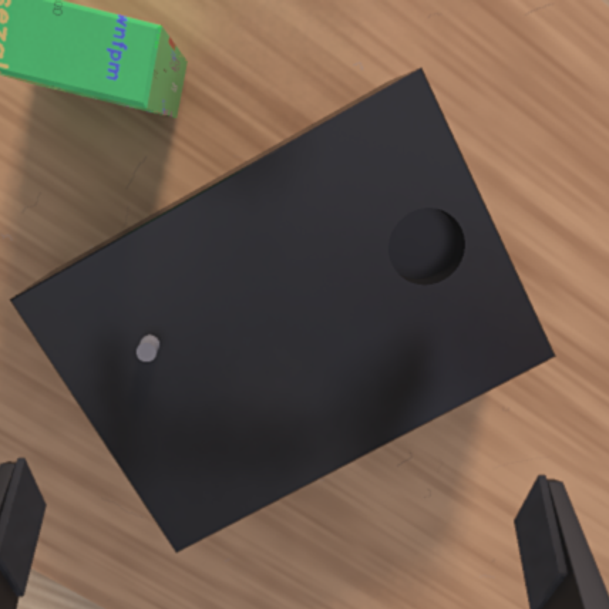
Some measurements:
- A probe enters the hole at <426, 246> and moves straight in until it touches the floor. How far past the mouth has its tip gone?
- 0.3 inches
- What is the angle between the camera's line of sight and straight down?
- 13 deg
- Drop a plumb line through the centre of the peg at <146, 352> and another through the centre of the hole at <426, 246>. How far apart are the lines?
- 2.6 inches
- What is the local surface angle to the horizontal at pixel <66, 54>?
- 0 deg
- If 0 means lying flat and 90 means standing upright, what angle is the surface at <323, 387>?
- 0 deg
